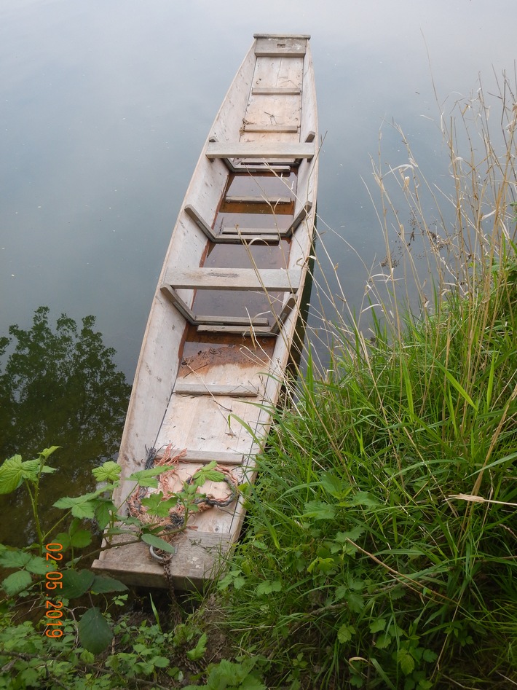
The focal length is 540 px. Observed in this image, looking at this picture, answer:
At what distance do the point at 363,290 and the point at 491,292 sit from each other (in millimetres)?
2203

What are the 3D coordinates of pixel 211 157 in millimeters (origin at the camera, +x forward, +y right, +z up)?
(4500, -388, 1547)

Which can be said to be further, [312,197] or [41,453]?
[312,197]

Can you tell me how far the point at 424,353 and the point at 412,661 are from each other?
0.96 metres

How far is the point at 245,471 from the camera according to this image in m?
2.05

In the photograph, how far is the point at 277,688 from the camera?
1493 mm

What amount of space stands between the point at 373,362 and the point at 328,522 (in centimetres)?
73

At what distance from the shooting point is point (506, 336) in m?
1.63

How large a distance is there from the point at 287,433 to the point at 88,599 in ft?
3.77

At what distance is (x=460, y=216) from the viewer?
5.42ft

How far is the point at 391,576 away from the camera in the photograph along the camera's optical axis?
4.85ft

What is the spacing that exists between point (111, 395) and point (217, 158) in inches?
92.0

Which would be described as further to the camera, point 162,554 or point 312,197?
point 312,197

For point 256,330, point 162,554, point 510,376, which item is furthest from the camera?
point 256,330

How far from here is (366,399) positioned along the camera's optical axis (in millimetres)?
1862

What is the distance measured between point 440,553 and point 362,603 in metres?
0.24

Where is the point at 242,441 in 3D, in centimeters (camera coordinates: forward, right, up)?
(276, -8, -49)

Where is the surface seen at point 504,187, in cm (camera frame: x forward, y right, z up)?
(138, 62, 40)

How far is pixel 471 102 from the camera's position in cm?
172

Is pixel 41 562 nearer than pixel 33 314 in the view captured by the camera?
Yes

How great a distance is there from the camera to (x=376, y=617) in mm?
1462

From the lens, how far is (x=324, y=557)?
1.49 m

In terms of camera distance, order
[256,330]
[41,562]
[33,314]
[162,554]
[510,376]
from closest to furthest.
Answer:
1. [41,562]
2. [510,376]
3. [162,554]
4. [256,330]
5. [33,314]
